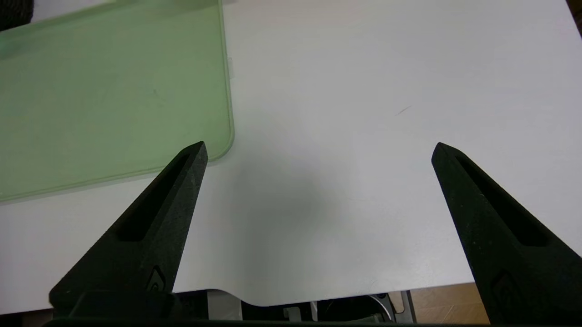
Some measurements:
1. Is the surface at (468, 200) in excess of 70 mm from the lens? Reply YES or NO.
YES
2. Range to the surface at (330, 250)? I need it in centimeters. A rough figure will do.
32 cm
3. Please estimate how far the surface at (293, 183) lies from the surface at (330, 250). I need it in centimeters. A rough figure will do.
8 cm
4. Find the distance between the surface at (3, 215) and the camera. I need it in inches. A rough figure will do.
16 in
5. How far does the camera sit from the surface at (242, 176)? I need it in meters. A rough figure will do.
0.35 m
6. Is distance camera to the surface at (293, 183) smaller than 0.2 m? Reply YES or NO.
NO
